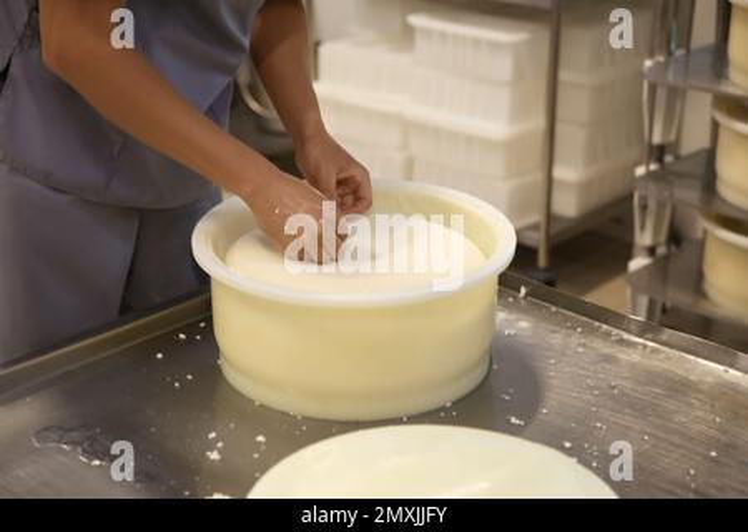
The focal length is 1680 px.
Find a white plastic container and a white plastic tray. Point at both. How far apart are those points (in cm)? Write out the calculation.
White plastic container: at (356, 325), depth ≈ 175.8 cm
White plastic tray: at (481, 45), depth ≈ 346.9 cm
Gap across the image ≈ 56.8 cm
Depth gap = 346.9 − 175.8 = 171.1 cm
Straight-line distance = √(gap across the image² + depth gap²) = √(56.8² + 171.1²) = 180.3 cm
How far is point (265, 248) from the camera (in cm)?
193.8
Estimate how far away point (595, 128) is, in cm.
359.9
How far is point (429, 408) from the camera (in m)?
1.843
